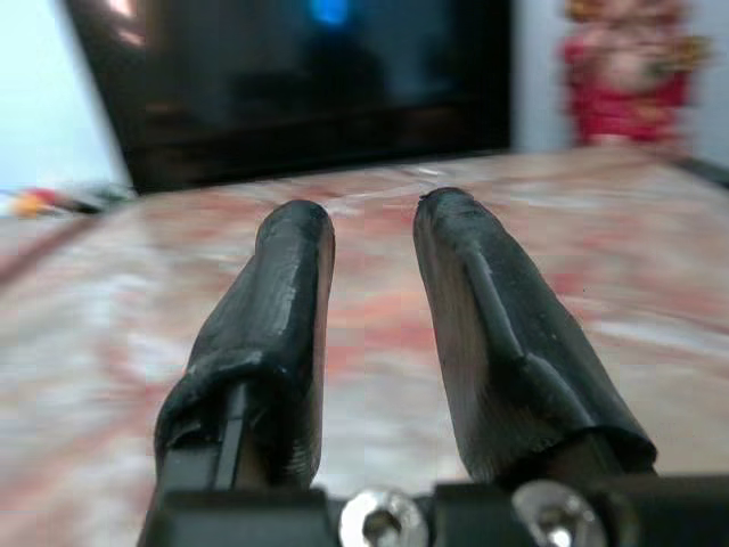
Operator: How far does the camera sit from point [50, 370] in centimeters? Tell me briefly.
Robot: Roughly 37.5 cm.
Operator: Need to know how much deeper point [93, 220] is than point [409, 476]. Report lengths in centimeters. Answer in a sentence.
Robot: My estimate is 58.5 cm.
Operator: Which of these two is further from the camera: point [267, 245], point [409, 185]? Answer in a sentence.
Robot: I'd go with point [409, 185].
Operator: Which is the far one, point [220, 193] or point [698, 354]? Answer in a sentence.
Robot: Point [220, 193] is further away.
